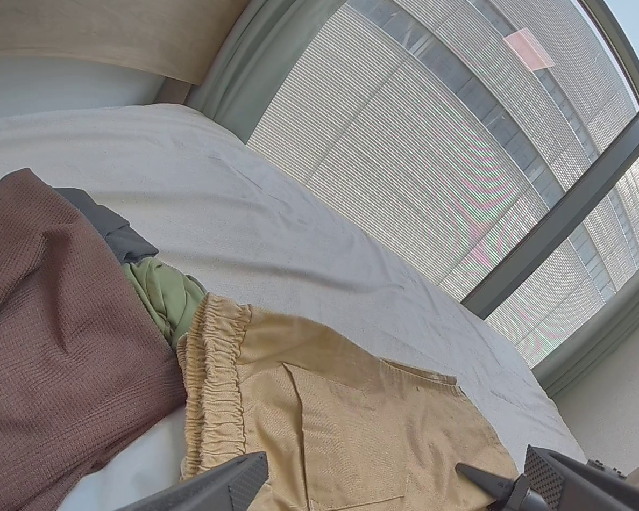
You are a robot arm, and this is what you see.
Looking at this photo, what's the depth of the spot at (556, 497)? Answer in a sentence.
I'd say 4.1 cm.
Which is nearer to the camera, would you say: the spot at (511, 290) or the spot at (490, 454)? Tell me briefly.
Looks like the spot at (490, 454).
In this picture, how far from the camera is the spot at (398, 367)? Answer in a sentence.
Its depth is about 38.8 cm.
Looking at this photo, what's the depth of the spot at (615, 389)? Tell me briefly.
Around 100.1 cm.
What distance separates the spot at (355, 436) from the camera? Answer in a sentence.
It's 20.3 cm away.
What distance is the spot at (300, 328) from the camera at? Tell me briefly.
Estimated at 22.5 cm.
